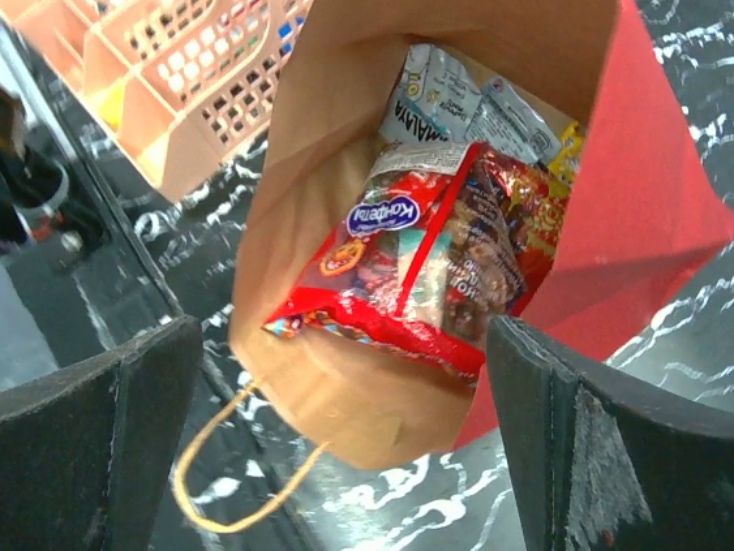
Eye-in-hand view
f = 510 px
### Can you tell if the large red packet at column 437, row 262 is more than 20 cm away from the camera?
Yes

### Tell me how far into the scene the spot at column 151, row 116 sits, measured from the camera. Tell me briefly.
It's roughly 52.8 cm from the lens.

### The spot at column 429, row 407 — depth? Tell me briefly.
Depth: 36.6 cm.

